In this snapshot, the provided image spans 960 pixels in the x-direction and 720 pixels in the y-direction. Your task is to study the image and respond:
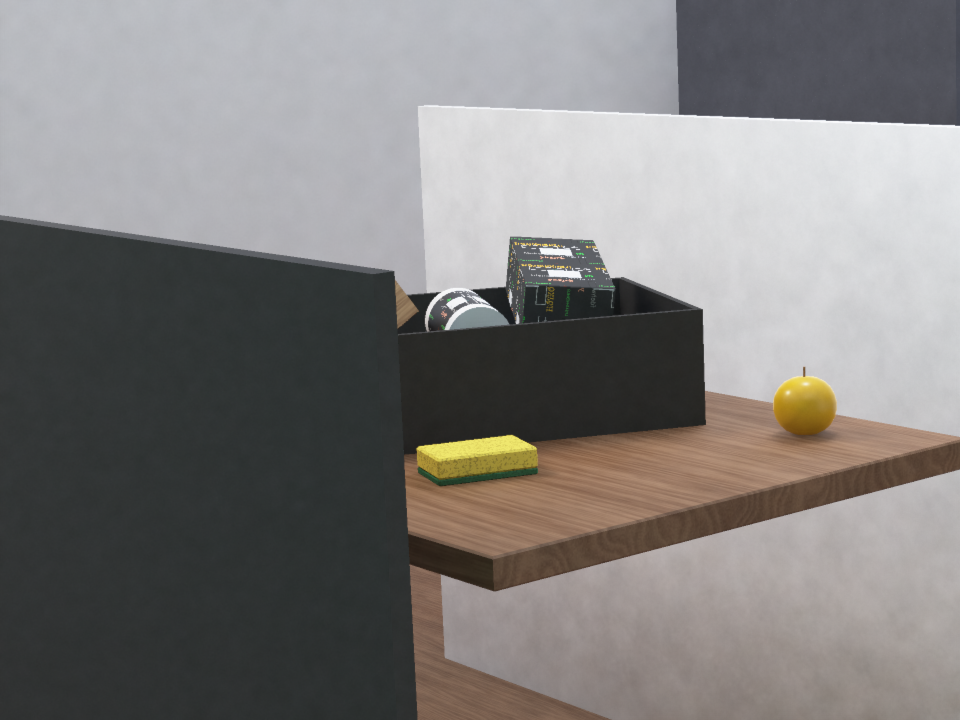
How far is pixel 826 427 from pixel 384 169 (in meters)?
3.33

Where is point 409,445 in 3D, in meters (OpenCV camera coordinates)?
(-0.070, 0.085, 2.160)

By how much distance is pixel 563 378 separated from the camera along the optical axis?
2.19m

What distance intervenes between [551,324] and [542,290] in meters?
0.06

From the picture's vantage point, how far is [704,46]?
4.90 meters

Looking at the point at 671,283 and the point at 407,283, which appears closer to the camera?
the point at 671,283

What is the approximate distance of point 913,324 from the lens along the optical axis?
261.3 cm

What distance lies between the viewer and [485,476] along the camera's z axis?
203.5cm

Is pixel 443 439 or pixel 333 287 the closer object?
pixel 333 287

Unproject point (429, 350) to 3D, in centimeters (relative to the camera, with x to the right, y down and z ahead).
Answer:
(-5.0, -0.9, 215.0)

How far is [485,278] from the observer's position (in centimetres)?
327.1

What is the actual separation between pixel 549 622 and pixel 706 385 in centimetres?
53.9

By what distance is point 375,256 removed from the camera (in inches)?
213.75

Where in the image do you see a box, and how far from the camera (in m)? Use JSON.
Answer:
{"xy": [557, 280], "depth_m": 2.238}

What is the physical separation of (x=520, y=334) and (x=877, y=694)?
2.832ft

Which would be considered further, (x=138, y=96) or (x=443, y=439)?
(x=138, y=96)

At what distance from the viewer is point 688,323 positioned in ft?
7.26

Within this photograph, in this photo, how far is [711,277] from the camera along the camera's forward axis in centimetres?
288.0
